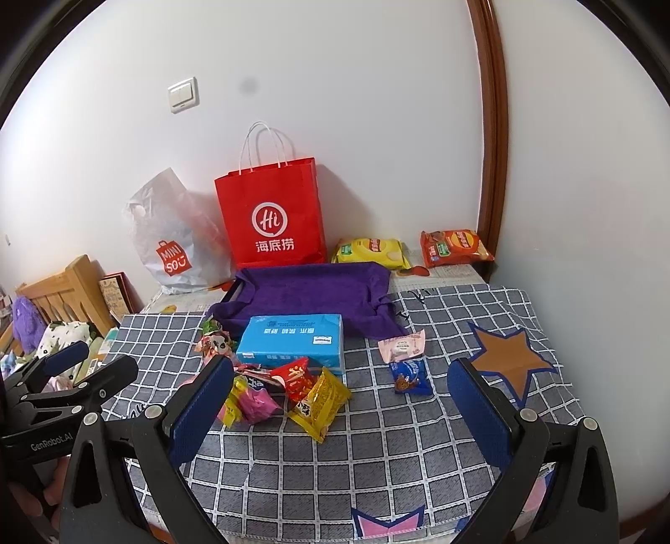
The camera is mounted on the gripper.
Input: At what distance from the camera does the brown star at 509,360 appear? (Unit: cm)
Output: It's roughly 34 cm from the lens.
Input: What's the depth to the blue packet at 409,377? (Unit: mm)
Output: It's 344 mm away.
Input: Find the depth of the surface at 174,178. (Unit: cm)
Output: The camera is 49 cm from the surface at 174,178.
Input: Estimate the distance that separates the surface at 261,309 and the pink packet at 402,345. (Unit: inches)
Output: They're about 12 in apart.
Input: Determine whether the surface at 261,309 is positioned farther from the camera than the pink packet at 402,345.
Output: Yes
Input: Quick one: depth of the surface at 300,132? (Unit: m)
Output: 0.55 m from the camera.
